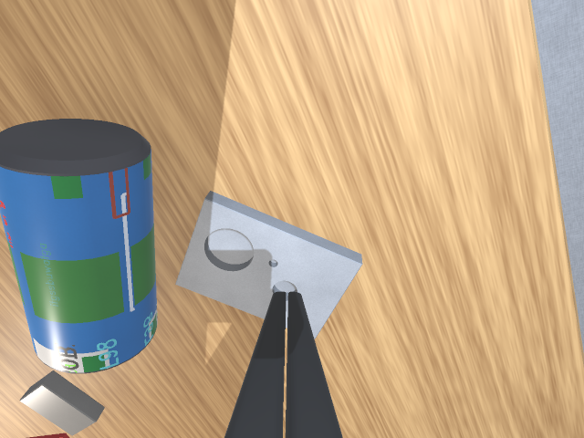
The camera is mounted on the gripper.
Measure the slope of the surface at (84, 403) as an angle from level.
about 90°
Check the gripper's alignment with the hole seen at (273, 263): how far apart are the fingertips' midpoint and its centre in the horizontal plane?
about 3.6 cm
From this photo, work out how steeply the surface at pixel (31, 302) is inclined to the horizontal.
about 22°
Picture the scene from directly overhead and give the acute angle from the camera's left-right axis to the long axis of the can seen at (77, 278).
about 82°
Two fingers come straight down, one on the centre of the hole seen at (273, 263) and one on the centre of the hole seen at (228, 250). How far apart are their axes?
about 2.7 cm
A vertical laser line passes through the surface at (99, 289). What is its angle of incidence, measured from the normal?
about 38°
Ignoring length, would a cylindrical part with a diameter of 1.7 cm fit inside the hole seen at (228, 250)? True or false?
true
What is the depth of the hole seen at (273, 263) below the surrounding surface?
about 0.4 cm
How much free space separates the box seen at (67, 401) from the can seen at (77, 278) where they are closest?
about 9.6 cm
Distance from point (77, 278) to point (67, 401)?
about 18.7 cm
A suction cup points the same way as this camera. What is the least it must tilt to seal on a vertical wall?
about 62°
